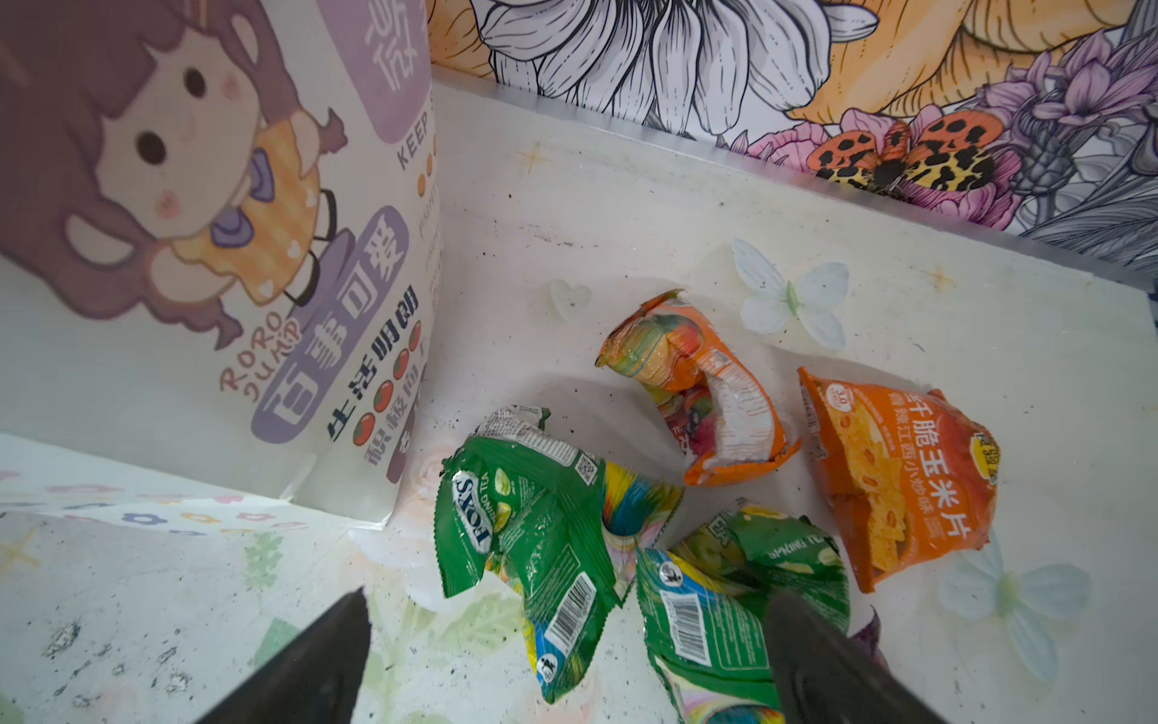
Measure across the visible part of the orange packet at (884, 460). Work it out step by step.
Physical size ≈ 11.7 cm
Opposite edges: (821, 484), (980, 426)
Size in pixels = √((980 - 821)² + (484 - 426)²) = 169 px
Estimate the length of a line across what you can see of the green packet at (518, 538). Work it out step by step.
Physical size ≈ 11.8 cm
Opposite edges: (438, 492), (623, 600)
Size in pixels = √((623 - 438)² + (600 - 492)²) = 214 px
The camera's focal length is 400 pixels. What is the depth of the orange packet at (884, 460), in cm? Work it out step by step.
Distance from the camera = focal length × physical size / size in pixels = 400 × 11.7 / 169 = 27.7 cm
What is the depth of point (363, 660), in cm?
9.0
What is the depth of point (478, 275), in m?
0.32
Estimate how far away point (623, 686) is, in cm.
24.4
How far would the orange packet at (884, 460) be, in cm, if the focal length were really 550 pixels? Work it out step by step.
Distance from the camera = focal length × physical size / size in pixels = 550 × 11.7 / 169 = 38.1 cm
